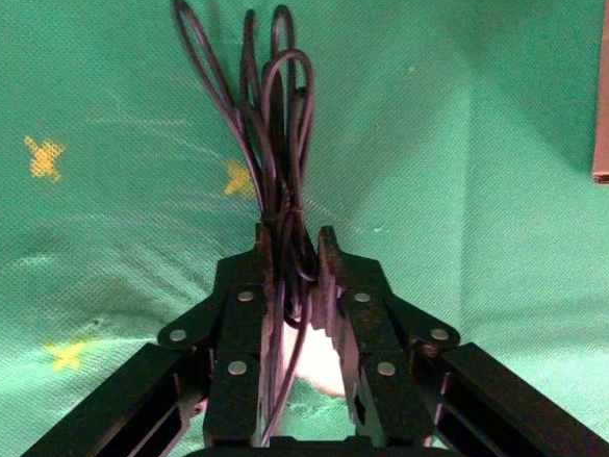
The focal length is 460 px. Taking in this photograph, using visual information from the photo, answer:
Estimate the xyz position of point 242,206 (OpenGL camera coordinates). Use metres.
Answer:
(-0.024, 0.008, -0.170)

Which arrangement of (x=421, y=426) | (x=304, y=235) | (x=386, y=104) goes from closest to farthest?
(x=421, y=426) → (x=304, y=235) → (x=386, y=104)

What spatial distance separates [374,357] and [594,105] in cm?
17.9

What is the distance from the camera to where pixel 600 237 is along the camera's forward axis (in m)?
0.218

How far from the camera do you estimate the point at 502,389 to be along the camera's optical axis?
8.8cm

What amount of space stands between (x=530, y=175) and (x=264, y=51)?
125mm

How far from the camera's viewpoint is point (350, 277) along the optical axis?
0.403 ft

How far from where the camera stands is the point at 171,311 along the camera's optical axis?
0.167 metres

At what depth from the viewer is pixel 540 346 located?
0.217 meters

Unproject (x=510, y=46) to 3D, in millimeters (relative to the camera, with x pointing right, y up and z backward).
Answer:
(83, 74, -193)

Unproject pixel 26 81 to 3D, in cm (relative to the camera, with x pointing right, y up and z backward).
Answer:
(-9.3, 4.9, -14.4)

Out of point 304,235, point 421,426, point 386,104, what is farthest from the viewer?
point 386,104

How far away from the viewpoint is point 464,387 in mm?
91

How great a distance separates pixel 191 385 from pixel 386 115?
0.421 ft

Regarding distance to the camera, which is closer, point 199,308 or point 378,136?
point 199,308

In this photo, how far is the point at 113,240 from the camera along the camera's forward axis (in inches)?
6.23

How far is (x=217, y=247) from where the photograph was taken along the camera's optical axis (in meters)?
0.169

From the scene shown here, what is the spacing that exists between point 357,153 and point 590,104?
11.0 centimetres

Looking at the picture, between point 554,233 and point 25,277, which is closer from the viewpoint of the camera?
point 25,277

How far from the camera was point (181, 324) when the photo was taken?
10.2cm

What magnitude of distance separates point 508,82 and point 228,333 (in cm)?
16.3

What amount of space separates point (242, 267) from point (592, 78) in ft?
0.588

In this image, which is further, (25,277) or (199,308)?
(25,277)
